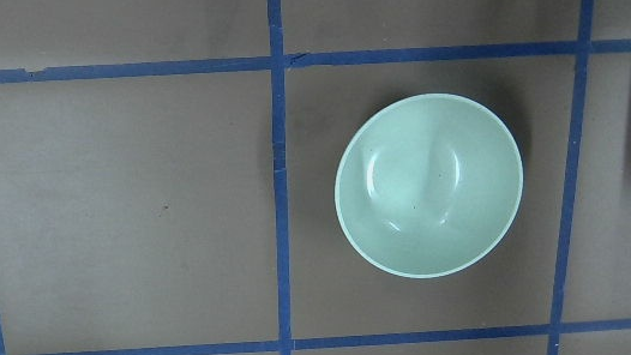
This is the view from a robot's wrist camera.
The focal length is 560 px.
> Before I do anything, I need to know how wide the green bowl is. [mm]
131 mm
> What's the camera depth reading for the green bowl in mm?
447 mm
